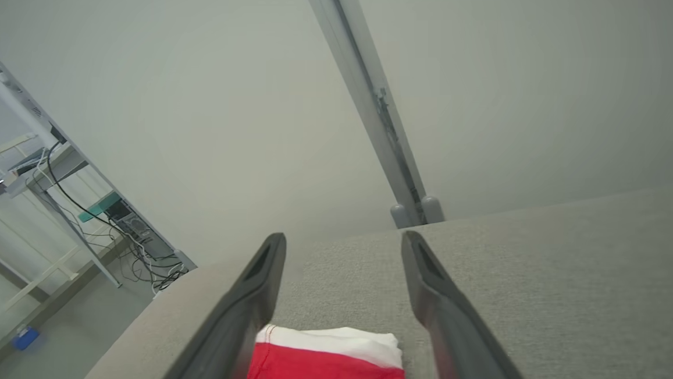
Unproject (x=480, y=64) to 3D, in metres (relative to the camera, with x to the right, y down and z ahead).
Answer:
(0.232, -0.201, 0.456)

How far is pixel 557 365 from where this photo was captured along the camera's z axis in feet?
0.615

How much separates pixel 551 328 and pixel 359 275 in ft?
0.673

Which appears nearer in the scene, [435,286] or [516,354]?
[435,286]

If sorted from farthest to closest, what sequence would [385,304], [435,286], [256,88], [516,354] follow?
[256,88], [385,304], [516,354], [435,286]

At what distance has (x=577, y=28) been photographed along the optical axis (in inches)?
15.10

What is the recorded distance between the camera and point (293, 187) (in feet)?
2.430

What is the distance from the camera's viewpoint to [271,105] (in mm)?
622

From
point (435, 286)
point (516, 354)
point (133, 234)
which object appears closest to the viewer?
point (435, 286)

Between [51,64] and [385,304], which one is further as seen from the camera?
[51,64]

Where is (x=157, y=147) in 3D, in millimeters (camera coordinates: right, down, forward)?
(-499, -118, 793)

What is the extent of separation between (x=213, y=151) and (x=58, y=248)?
1780mm

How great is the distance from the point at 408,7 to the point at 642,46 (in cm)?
33.0

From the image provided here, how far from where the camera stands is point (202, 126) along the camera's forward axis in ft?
2.325

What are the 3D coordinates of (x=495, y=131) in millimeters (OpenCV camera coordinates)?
(285, -104, 507)

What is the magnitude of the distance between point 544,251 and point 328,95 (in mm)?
446

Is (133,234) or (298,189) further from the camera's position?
(133,234)

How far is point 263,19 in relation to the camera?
522mm

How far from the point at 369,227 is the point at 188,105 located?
53.6cm

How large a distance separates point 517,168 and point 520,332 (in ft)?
1.311

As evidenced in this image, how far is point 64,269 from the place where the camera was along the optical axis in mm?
1697

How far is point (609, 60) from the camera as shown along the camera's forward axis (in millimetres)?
390

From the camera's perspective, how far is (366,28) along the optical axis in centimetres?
48.6
